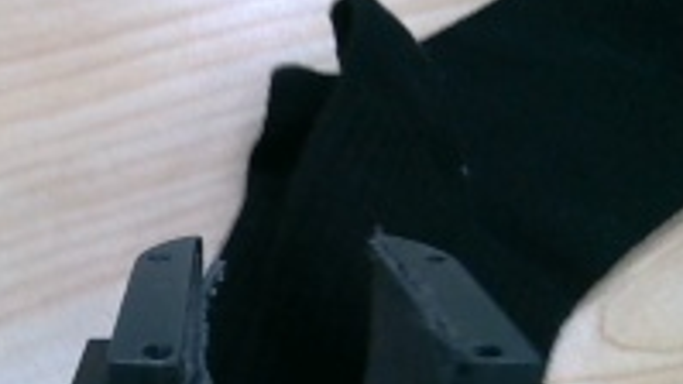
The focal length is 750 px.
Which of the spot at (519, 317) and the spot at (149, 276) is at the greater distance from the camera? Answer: The spot at (519, 317)
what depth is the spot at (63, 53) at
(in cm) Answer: Roughly 20.0 cm
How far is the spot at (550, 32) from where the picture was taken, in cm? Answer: Roughly 24.6 cm
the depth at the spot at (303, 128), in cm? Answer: Roughly 19.6 cm
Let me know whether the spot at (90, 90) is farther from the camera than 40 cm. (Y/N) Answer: N
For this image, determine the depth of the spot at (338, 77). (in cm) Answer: Roughly 20.6 cm
